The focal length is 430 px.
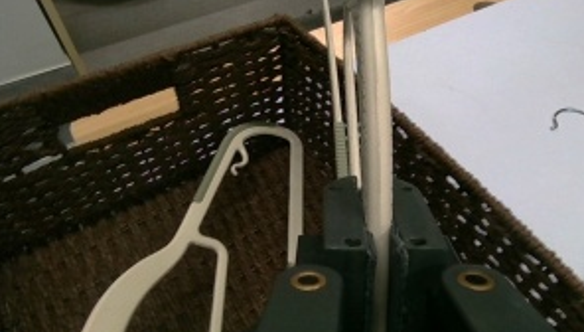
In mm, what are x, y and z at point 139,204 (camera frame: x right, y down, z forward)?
(-121, 31, 351)

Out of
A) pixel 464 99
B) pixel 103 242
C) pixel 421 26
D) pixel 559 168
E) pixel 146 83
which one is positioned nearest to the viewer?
pixel 146 83

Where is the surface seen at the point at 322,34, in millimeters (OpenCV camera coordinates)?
(39, -162, 538)

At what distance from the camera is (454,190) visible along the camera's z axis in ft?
0.726

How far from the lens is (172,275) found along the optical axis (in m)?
0.311

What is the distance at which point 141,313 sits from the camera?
0.965ft

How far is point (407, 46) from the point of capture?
1.637ft

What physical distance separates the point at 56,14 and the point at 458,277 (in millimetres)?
1476

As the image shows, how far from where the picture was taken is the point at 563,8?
1.814ft

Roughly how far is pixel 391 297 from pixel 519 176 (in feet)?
1.121

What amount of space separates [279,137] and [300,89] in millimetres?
57

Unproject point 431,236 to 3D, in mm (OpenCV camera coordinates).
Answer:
(27, 14, 81)

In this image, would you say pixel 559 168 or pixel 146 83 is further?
pixel 559 168

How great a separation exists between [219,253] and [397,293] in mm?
238

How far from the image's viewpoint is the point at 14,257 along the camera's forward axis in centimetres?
32.4

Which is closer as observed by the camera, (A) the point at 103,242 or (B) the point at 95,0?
(A) the point at 103,242

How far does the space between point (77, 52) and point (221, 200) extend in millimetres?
1268

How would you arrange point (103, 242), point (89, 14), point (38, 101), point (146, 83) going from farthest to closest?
point (89, 14) → point (103, 242) → point (146, 83) → point (38, 101)

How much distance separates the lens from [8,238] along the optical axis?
0.316 metres

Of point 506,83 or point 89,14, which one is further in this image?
point 89,14

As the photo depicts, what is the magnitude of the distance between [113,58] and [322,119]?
53.66 inches

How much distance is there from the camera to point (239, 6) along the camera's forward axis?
5.600 ft

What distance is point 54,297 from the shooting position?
0.994 ft
